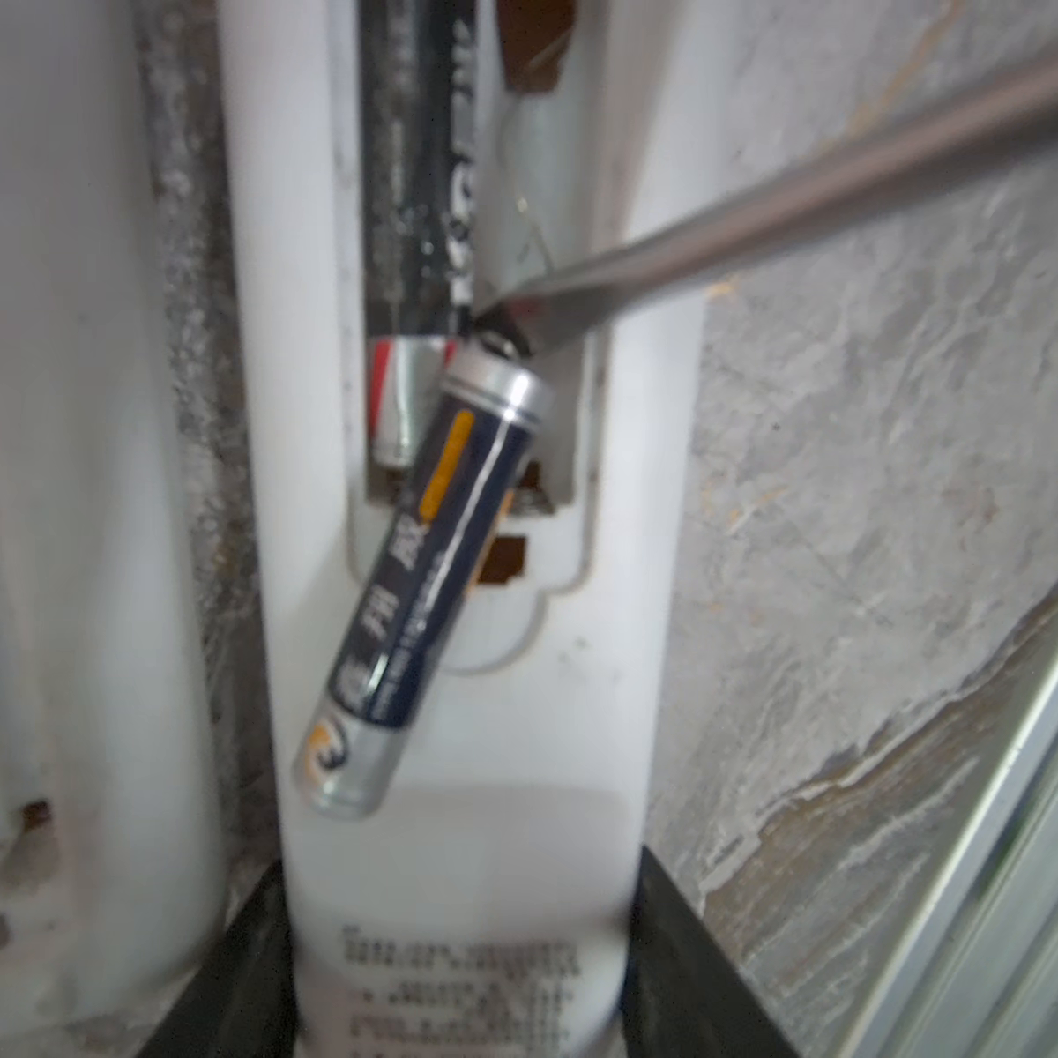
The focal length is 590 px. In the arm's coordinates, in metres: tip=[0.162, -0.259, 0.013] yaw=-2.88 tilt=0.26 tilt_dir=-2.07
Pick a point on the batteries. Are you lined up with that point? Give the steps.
Batteries: pixel (421, 588)
Going straight down, the gripper lands at: (449, 889)
Offset right in the image: about -0.006 m
Offset up in the image: about 0.054 m
Image right, in the arm's axes = (cos(yaw), sin(yaw)) = (cos(-2.88), sin(-2.88)) = (-0.966, -0.259)
Image up, in the arm's axes = (-sin(yaw), cos(yaw)) = (0.259, -0.966)
Move = offset right * image right + offset up * image up = -0.006 * (-0.966, -0.259) + 0.054 * (0.259, -0.966) = (0.020, -0.051) m
New position = tip + move = (0.162, -0.259) + (0.020, -0.051) = (0.182, -0.310) m
Length of the move = sqrt(0.020^2 + (-0.051)^2) = 0.055 m
Lined up (within 0.02 m)? 0.055 >= 0.02, so no
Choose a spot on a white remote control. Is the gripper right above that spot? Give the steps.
White remote control: pixel (470, 870)
Going straight down, the gripper lands at: (449, 889)
Offset right in the image: about -0.001 m
Offset up in the image: about 0.020 m
Image right, in the arm's axes = (cos(yaw), sin(yaw)) = (cos(-2.88), sin(-2.88)) = (-0.966, -0.259)
Image up, in the arm's axes = (-sin(yaw), cos(yaw)) = (0.259, -0.966)
Move = offset right * image right + offset up * image up = -0.001 * (-0.966, -0.259) + 0.020 * (0.259, -0.966) = (0.006, -0.019) m
New position = tip + move = (0.162, -0.259) + (0.006, -0.019) = (0.168, -0.278) m
Length of the move = sqrt(0.006^2 + (-0.019)^2) = 0.01992 m
Lined up (within 0.02 m)? 0.01992 < 0.02, so yes
